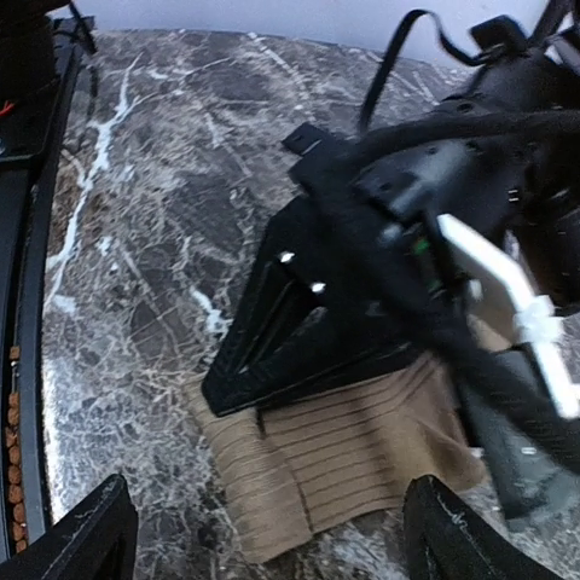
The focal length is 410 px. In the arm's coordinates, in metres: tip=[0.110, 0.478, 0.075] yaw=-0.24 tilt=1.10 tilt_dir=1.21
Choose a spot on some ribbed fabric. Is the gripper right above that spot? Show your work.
Ribbed fabric: at (332, 458)
Going straight down, the gripper lands at: (237, 521)
Gap right in the picture ≈ 0.041 m
Gap up in the picture ≈ 0.029 m
Picture right, in the arm's axes = (cos(yaw), sin(yaw)) = (cos(-0.24), sin(-0.24)) = (0.971, -0.238)
Picture up, in the arm's axes = (-sin(yaw), cos(yaw)) = (0.238, 0.971)
Move = gap right * picture right + gap up * picture up = 0.041 * (0.971, -0.238) + 0.029 * (0.238, 0.971) = (0.047, 0.018) m
Target = tip + move = (0.110, 0.478) + (0.047, 0.018) = (0.157, 0.496) m
Length of the move = sqrt(0.047^2 + 0.018^2) = 0.050 m
Lined up (within 0.02 m)? 0.050 >= 0.02, so no
